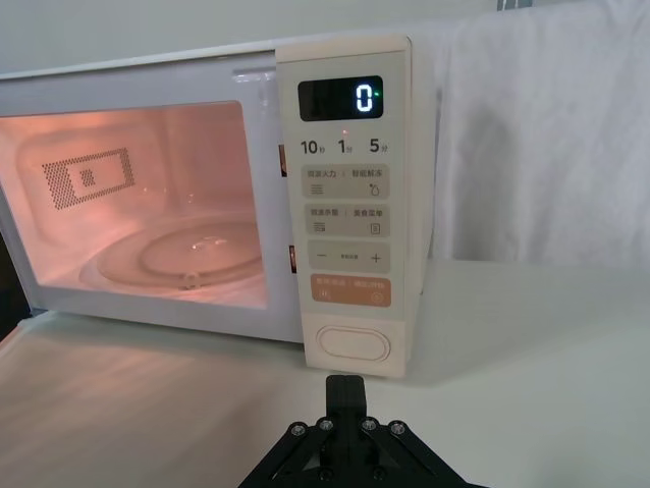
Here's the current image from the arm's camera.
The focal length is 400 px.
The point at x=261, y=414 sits 303 millimetres from the camera.
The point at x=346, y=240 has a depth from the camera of 276 millimetres.
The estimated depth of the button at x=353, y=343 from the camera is 307 millimetres.
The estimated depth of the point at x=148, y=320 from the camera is 399 millimetres.
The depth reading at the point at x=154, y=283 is 411 millimetres.
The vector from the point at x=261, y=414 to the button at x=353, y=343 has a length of 88 millimetres.
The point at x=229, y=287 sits 395 millimetres from the camera.
